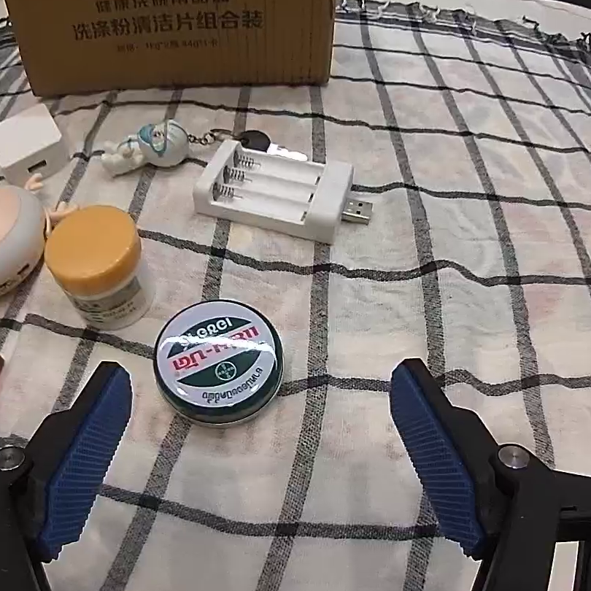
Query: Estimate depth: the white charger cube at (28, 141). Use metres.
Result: Maybe 0.250 m.
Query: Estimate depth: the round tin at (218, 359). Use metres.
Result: Maybe 0.162 m.
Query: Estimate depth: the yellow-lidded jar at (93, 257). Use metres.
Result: Maybe 0.168 m.
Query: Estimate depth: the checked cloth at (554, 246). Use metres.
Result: Maybe 0.213 m.
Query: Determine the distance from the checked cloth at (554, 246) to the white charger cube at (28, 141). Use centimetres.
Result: ~31.9 cm
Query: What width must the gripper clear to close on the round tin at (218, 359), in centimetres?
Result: Roughly 4.8 cm.
